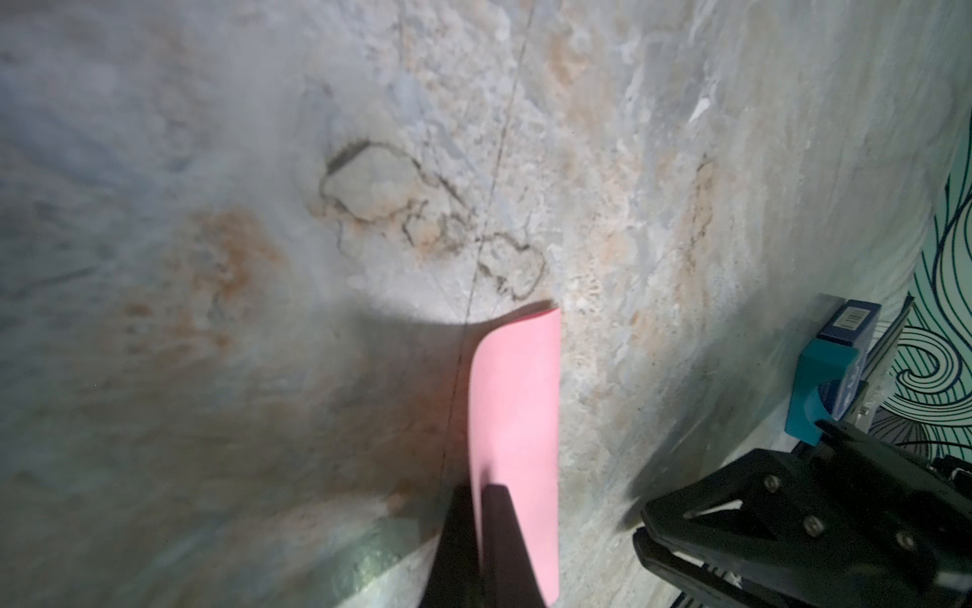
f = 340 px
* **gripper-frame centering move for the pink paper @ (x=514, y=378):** 0.01m right, 0.03m up
